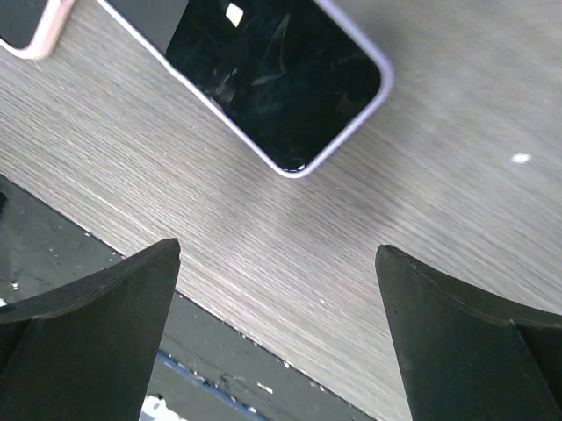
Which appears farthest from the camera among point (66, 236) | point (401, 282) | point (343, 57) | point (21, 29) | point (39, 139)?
point (66, 236)

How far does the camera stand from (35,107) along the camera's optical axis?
0.209 m

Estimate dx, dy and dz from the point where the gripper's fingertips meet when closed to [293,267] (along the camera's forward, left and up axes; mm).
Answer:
(64, -10, -18)

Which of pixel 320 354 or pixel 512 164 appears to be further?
pixel 320 354

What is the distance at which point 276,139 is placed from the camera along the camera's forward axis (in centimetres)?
18.2

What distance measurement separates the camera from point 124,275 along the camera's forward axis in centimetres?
10.0

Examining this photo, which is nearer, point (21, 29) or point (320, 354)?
point (21, 29)

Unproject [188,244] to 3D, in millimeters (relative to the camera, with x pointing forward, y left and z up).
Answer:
(222, 61, -22)

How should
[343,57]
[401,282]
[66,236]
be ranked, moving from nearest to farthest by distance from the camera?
[401,282] → [343,57] → [66,236]

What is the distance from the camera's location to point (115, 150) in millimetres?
209

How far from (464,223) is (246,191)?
122 millimetres

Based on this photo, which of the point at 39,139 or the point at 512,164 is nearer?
the point at 512,164

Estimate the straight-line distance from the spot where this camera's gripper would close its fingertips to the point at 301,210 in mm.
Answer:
55

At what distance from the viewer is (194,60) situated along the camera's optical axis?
174 mm

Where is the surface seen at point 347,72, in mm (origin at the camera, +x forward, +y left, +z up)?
(163, -31, 65)

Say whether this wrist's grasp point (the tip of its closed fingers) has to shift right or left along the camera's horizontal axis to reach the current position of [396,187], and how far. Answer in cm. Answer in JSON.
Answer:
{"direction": "right", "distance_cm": 6.4}

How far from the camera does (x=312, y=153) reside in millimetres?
181

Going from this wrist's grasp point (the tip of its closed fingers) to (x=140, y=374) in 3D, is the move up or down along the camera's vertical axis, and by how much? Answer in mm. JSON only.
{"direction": "down", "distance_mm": 36}

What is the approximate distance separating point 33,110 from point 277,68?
0.157 meters

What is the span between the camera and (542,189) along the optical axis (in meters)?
0.171

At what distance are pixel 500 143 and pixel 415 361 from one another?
12.2 cm

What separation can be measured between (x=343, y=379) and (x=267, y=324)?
0.066 metres

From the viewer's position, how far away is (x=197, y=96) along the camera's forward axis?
188 mm

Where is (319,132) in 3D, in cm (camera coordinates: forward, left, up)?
(17.6, -1.9, 4.0)

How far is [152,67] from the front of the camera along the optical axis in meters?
0.187

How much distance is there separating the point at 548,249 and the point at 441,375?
139mm

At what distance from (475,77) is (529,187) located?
62 mm
